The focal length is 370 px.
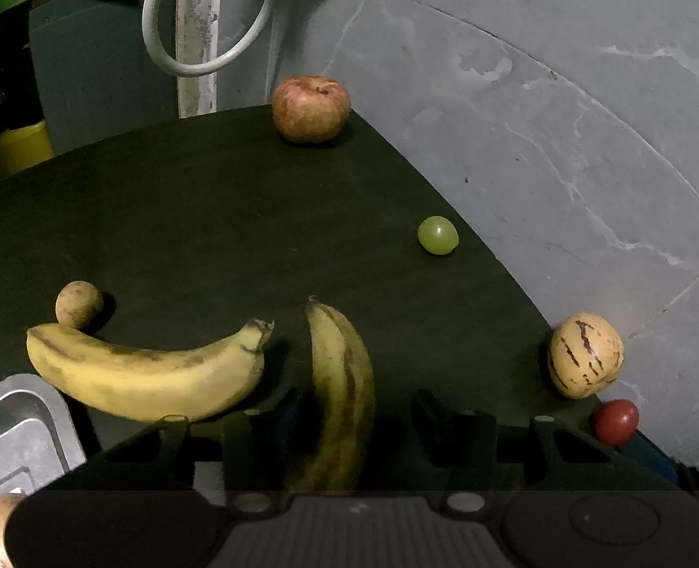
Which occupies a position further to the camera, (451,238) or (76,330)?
(451,238)

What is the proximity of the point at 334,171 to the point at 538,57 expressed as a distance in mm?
182

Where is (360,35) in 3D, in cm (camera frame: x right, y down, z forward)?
(0.9, -26.2, 31.8)

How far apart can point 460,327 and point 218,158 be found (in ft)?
0.74

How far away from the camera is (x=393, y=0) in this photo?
0.26m

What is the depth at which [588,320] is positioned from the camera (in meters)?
0.18

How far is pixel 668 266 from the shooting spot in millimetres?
149

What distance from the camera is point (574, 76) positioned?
164 millimetres

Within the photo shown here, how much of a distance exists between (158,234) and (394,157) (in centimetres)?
21.5

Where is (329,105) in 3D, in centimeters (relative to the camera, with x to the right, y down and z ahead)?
(-1.7, -14.5, 27.1)

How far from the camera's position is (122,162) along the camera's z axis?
0.25m

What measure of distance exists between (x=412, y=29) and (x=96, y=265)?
0.31 m

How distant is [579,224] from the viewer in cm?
19.9

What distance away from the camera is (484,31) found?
0.670ft

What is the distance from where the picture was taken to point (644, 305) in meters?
0.17

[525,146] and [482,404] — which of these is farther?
[525,146]
